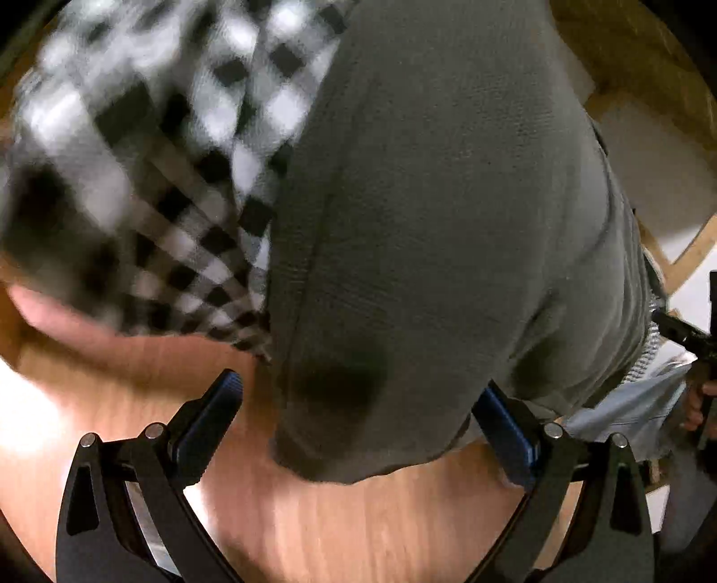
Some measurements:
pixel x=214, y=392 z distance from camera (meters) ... 0.088
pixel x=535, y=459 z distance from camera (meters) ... 0.057
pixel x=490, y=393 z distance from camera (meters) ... 0.086
